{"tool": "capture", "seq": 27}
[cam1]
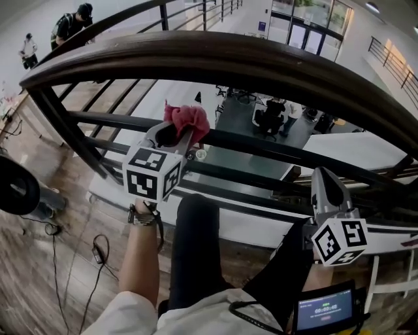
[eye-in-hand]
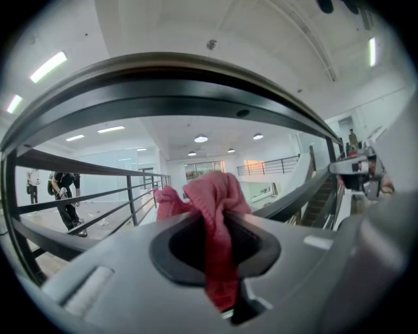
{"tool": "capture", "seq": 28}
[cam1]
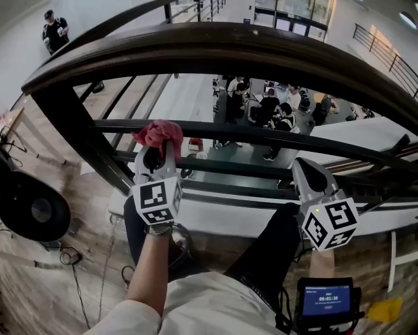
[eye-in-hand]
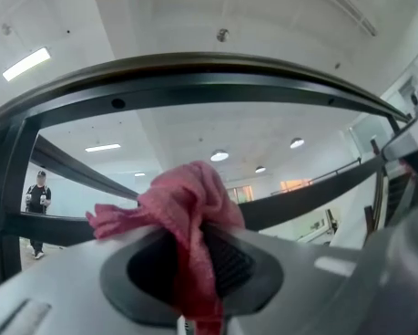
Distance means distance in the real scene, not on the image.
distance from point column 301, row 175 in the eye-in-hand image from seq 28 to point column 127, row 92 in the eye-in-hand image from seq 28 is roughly 7.1 m
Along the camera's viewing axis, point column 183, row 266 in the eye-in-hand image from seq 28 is 0.1 m out.
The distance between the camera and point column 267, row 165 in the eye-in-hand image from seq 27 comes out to 5.4 m.
